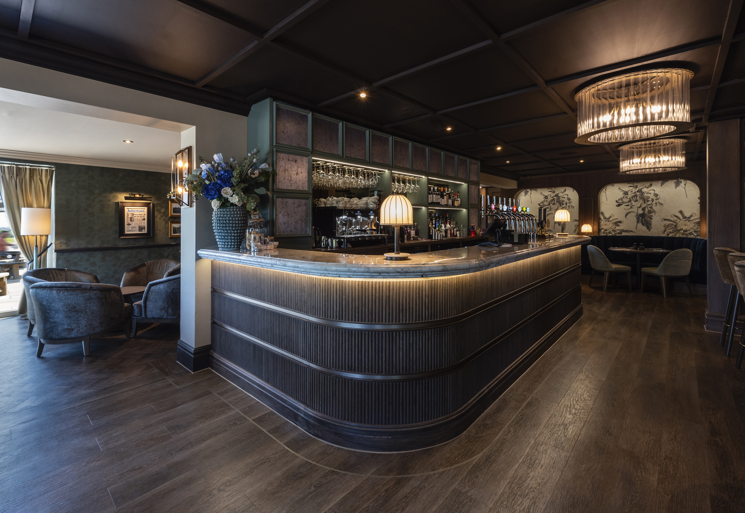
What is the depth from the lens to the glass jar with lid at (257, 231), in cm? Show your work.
Edge pixels: (258, 212), (251, 250)
True size across the line of sight ≈ 32.9 cm
Apparent size = √((258 − 251)² + (250 − 212)²) = 39 px
Focal length ≈ 370 px
Distance from the camera = focal length × true size / apparent size = 370 × 32.9 / 39 = 312.1 cm
